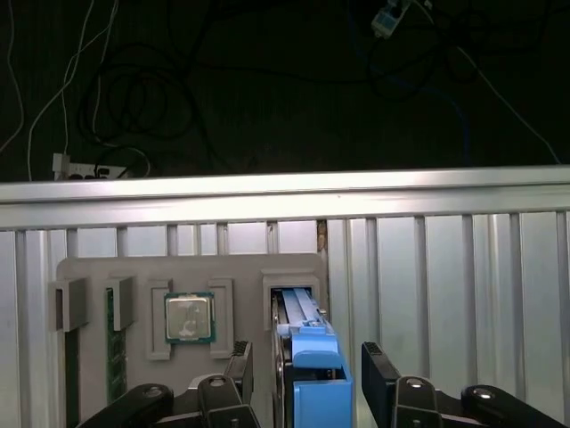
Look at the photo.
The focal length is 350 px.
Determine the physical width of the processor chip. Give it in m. 0.036 metres.
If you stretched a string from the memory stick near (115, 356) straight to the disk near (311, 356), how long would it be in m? 0.191 metres.
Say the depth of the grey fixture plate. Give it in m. 0.273 metres.
